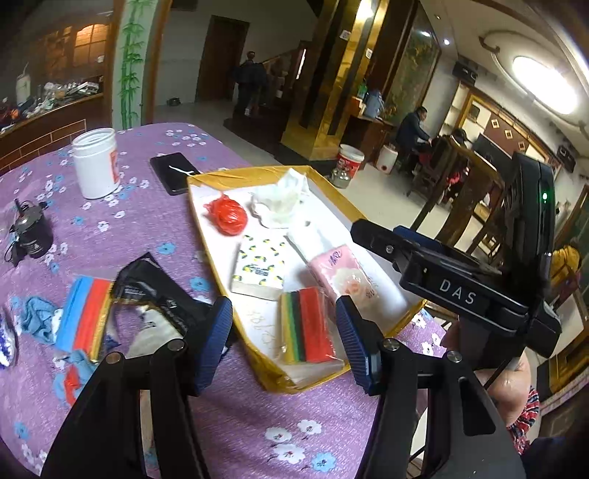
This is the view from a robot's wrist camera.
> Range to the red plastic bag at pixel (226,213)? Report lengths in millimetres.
about 286 millimetres
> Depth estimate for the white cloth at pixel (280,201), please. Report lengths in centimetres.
about 32.8 centimetres
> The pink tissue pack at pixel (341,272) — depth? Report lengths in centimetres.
about 24.4 centimetres
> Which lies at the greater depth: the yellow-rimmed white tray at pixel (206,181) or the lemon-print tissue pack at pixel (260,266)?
the yellow-rimmed white tray
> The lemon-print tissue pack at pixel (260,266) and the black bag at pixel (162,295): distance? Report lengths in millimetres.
about 108 millimetres
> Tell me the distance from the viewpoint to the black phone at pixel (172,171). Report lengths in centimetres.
about 39.2 centimetres
